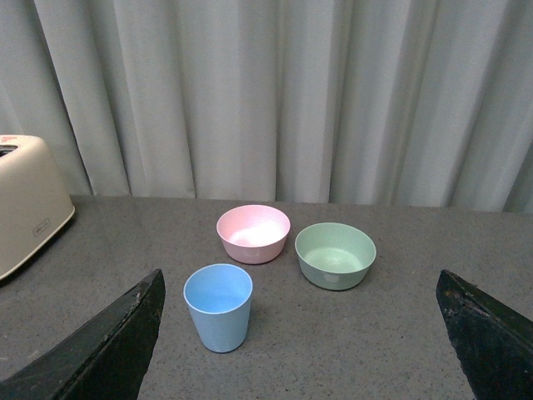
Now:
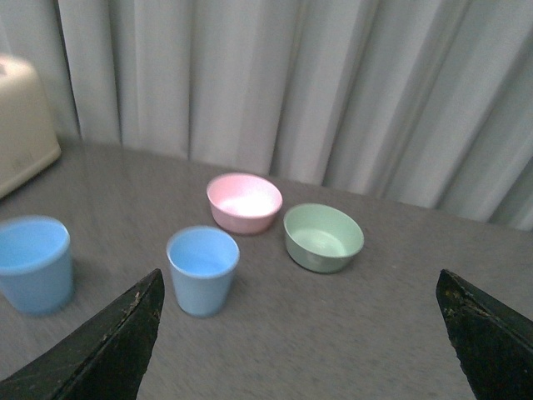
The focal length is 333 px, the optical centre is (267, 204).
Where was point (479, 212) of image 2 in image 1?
[492, 202]
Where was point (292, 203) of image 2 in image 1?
[302, 225]
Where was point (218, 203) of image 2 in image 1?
[229, 237]
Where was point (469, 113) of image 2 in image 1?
[460, 108]
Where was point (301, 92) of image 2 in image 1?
[293, 117]
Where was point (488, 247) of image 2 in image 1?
[508, 237]
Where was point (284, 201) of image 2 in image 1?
[293, 224]
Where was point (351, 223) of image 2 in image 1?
[361, 236]
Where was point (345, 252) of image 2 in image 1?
[360, 266]
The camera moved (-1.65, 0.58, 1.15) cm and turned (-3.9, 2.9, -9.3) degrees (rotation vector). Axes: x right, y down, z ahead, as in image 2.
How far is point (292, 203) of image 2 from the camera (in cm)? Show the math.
Same point in image 1: (302, 225)
Lens distortion: small
Without the rotation = (302, 225) rotated by (3.9, -2.9, 9.3) degrees = (283, 206)
Parallax in x = 283 - 292 = -9 px, too small to triangulate
Depth by eye: about 62.3 cm
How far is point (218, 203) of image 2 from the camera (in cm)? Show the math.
Same point in image 1: (229, 237)
Lens distortion: small
Without the rotation = (229, 237) rotated by (3.9, -2.9, 9.3) degrees = (209, 207)
Parallax in x = 209 - 218 = -9 px, too small to triangulate
Depth by eye: about 56.3 cm
